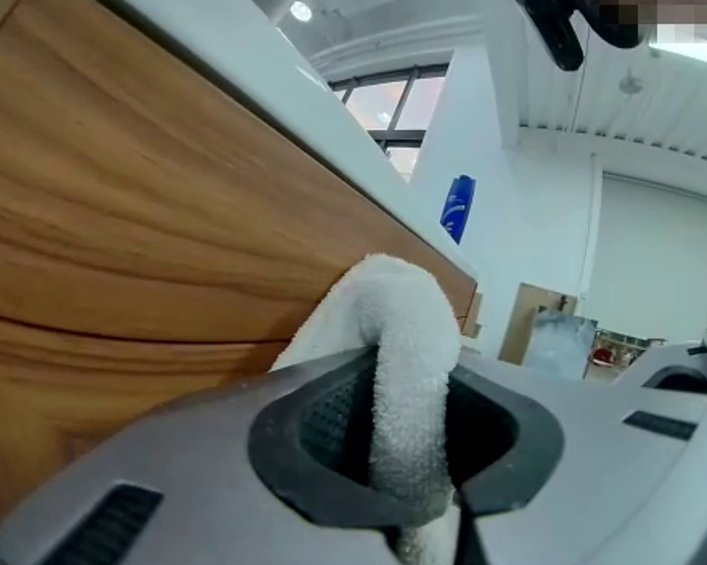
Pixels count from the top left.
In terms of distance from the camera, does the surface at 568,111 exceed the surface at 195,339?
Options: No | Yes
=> Yes
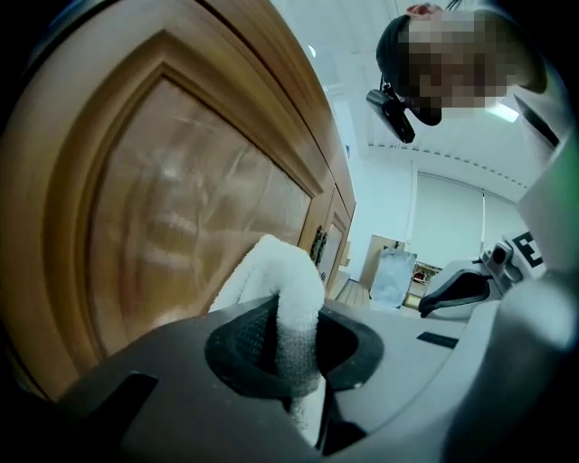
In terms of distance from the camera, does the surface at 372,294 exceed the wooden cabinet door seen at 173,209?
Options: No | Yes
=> Yes
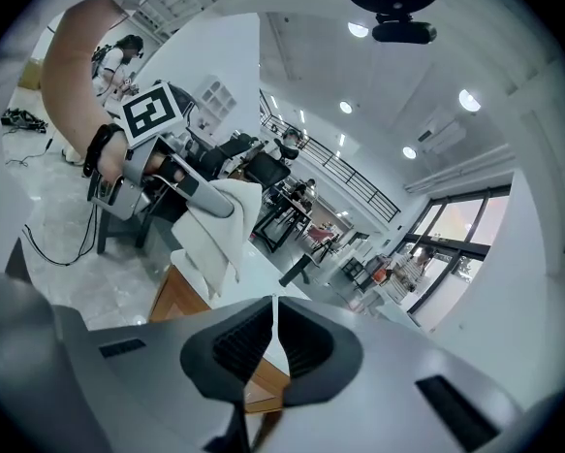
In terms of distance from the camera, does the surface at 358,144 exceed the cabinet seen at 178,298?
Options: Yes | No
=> Yes
